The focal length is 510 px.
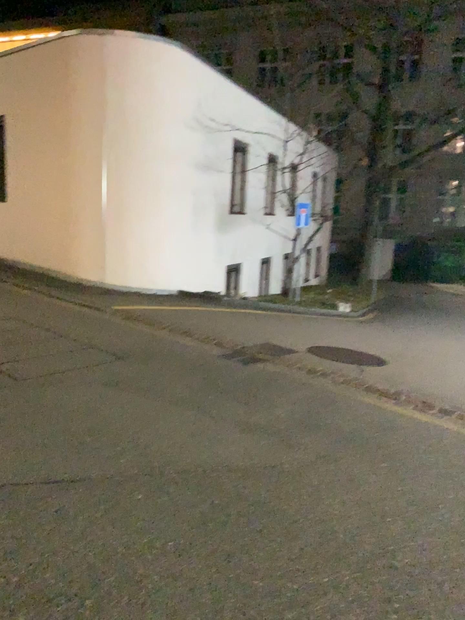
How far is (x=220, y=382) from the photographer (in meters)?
4.93

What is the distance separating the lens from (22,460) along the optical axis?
3.13 m

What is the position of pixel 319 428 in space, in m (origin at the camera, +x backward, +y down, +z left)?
(-4.07, 0.99, -0.70)

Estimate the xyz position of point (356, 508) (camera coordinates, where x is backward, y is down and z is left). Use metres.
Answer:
(-2.97, 1.19, -0.72)

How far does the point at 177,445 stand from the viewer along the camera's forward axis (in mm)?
3547

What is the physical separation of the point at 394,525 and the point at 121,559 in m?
1.49

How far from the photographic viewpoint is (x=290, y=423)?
4.11 metres

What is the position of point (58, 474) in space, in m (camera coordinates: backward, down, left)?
(-3.02, 1.01, 1.02)

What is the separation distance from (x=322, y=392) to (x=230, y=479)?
6.46 ft

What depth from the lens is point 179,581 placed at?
88.7 inches

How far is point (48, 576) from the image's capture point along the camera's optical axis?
221 cm

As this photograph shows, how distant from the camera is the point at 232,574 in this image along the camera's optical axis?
2.33 m

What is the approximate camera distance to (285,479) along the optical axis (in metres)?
3.23

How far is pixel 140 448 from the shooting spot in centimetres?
346

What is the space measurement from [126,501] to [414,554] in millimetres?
1529

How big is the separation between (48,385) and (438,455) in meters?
3.17
